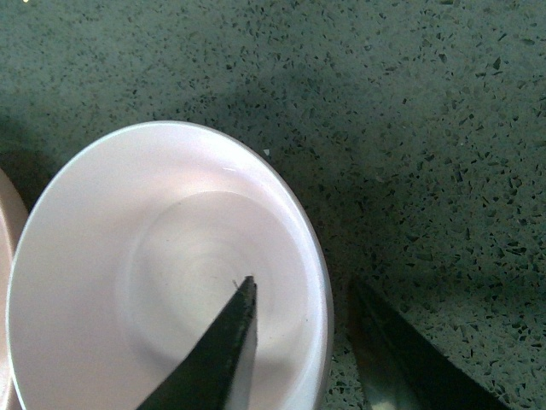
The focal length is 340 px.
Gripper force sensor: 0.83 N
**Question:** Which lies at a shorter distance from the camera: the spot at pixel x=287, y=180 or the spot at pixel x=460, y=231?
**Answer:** the spot at pixel x=460, y=231

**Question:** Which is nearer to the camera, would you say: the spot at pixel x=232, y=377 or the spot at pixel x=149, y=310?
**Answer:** the spot at pixel x=232, y=377

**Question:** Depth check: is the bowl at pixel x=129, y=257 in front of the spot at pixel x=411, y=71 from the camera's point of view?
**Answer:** nope

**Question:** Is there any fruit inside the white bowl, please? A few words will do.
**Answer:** No, there isn't.

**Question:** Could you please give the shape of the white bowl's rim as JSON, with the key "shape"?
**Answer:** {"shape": "round"}

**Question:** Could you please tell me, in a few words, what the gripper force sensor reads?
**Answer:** It reads 0.83 N.

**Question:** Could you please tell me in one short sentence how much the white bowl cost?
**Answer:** I'm afraid I can't tell its price from a photo.

